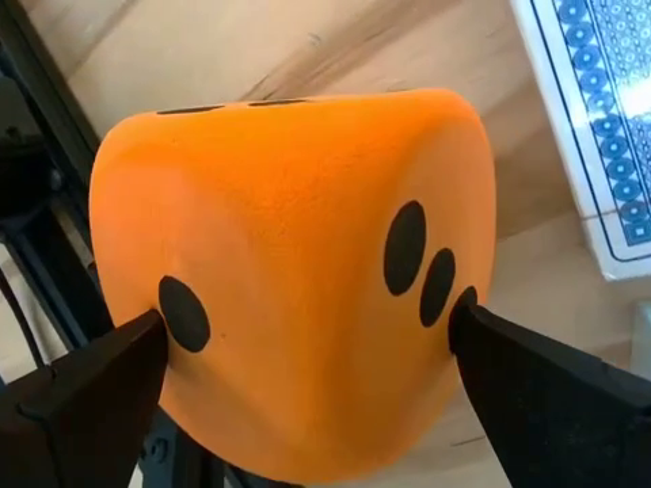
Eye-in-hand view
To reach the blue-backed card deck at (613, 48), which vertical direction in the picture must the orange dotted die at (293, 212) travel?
up
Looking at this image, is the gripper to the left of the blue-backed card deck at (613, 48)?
yes
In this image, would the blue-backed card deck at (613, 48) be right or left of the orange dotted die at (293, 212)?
right
